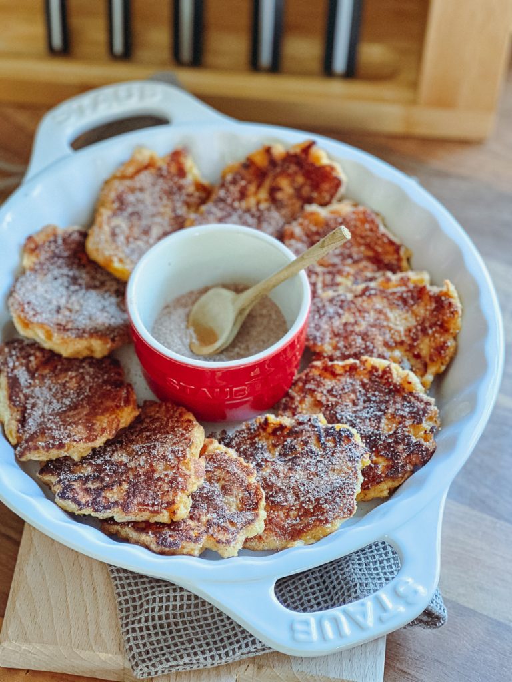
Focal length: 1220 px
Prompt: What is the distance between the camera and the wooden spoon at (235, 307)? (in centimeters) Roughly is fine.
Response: About 60 cm.

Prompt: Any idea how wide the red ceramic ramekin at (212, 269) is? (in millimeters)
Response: About 87 mm.

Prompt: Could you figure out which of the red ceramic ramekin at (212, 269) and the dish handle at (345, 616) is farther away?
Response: The red ceramic ramekin.

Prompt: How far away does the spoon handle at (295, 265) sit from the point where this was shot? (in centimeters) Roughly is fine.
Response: About 58 cm.

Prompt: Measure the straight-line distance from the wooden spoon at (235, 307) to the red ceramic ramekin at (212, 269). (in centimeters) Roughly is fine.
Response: About 4 cm.

